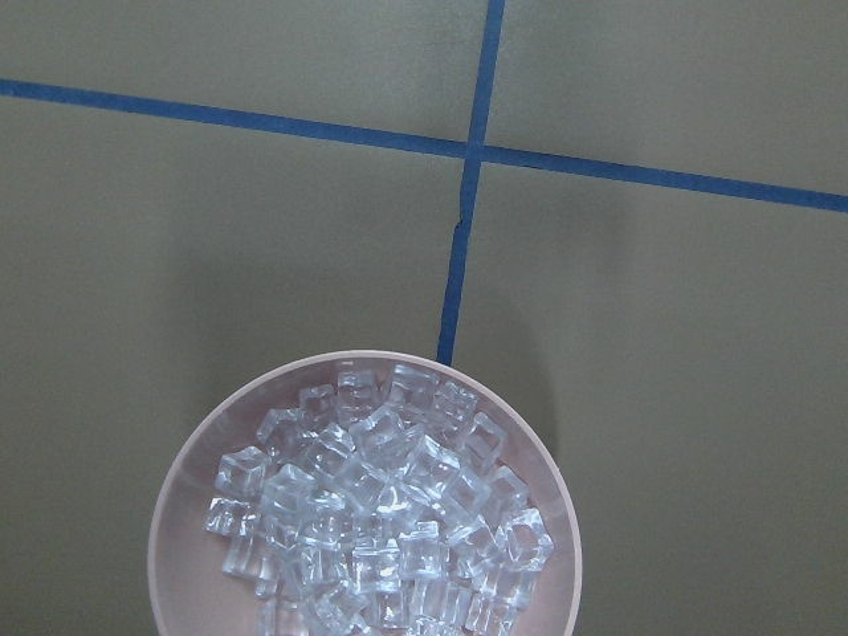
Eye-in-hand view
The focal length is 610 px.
**Question:** How wide should I open the fingers to get around the ice at pixel (243, 469)? Answer in a sentence.
**Answer:** I'd say 0.024 m.

**Question:** depth of the ice at pixel (243, 469)
Tell me briefly.
**Answer:** Estimated at 0.328 m.

